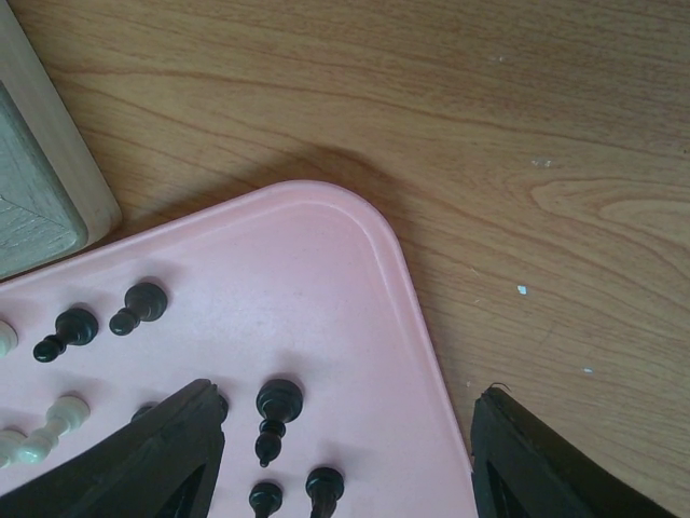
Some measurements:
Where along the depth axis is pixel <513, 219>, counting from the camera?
~0.153 m
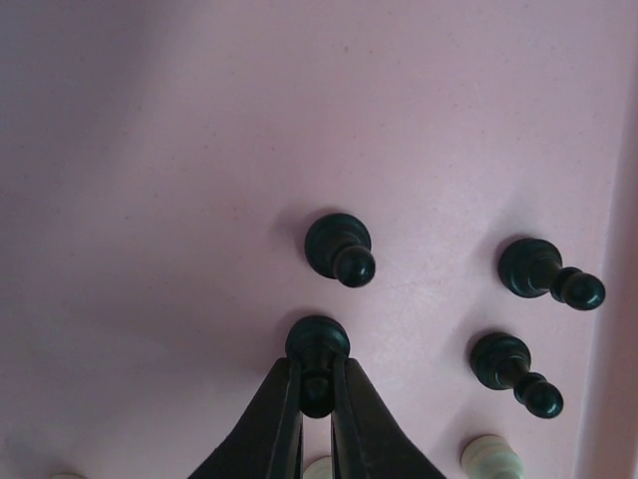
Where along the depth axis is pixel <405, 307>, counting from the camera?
~0.101 m
